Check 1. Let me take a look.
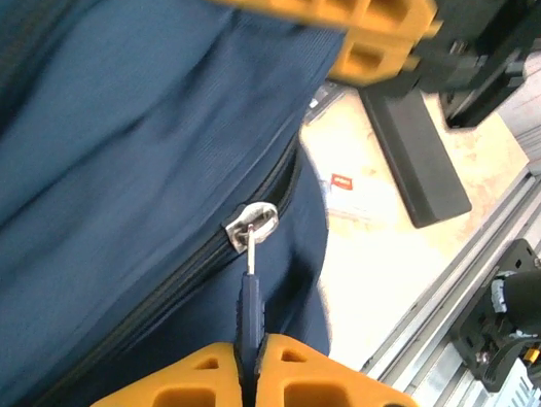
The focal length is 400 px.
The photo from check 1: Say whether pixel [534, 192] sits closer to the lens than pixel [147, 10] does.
No
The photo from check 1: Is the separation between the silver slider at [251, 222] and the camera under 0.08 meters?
No
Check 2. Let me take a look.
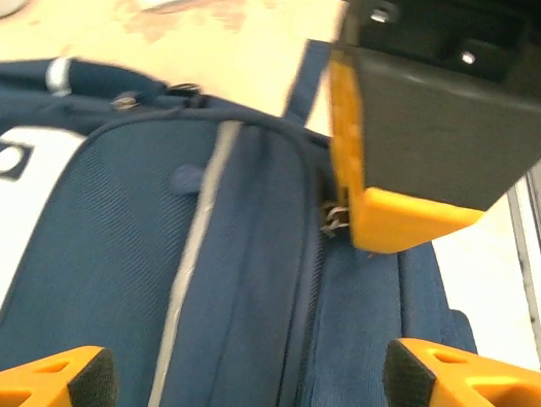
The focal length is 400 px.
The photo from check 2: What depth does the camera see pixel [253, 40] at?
The depth is 0.403 meters.
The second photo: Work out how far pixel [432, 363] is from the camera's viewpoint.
It's roughly 0.077 meters from the lens.
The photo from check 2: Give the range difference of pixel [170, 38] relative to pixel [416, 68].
It's 0.310 meters farther away.
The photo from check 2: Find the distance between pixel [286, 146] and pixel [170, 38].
The distance is about 0.284 meters.
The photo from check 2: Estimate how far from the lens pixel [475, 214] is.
Roughly 0.109 meters from the viewpoint.
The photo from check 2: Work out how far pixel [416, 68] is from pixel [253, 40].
Estimated: 0.342 meters.
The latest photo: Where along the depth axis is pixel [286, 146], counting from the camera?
It's about 0.178 meters away.
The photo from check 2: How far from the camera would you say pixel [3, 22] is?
I'd say 0.406 meters.
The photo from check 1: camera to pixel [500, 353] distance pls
About 0.392 meters.
